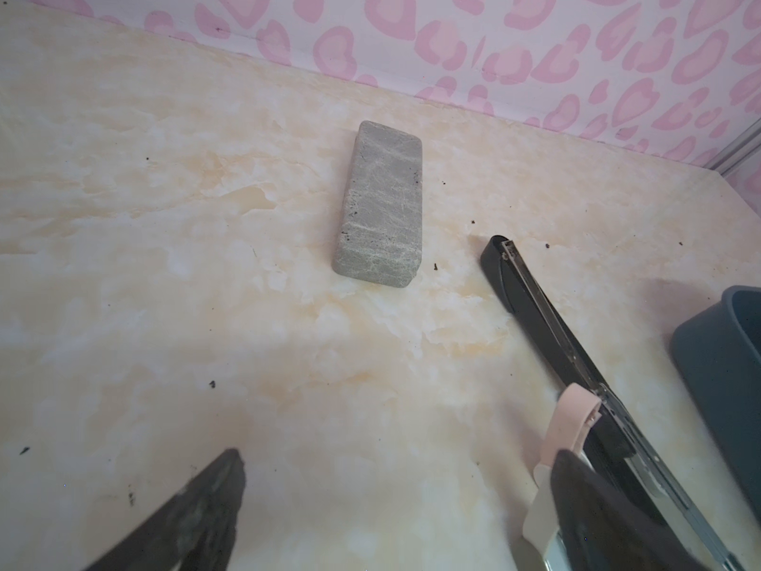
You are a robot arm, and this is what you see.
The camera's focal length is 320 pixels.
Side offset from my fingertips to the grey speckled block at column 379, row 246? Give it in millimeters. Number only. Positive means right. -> -9
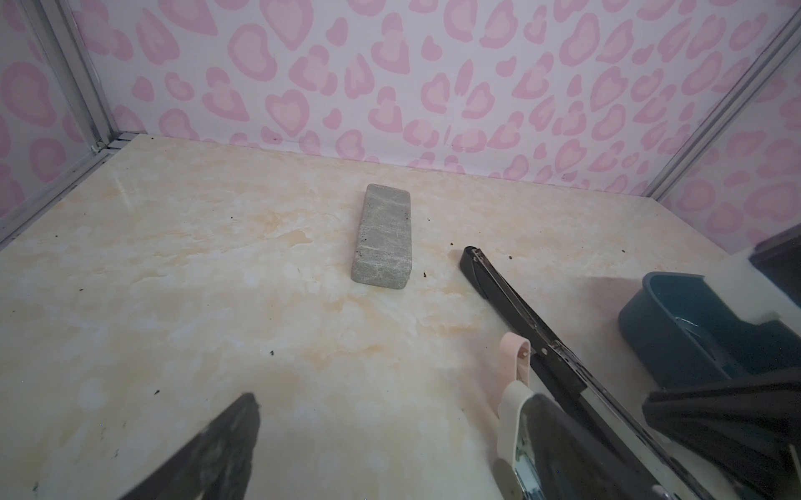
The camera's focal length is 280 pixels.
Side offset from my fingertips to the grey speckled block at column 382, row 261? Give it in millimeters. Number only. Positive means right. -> -5
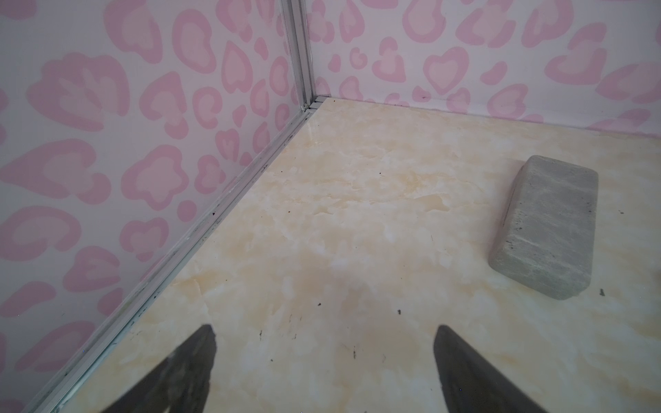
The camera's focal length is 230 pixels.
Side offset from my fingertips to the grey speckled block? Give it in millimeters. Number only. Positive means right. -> 218
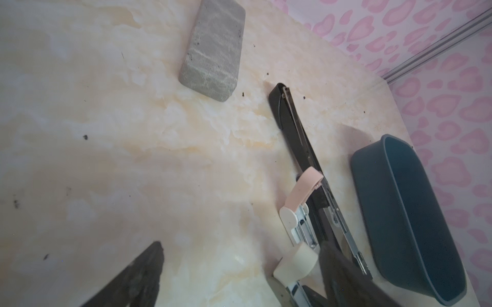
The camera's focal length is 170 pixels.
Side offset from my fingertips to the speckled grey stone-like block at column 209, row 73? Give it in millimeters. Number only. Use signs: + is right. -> -32
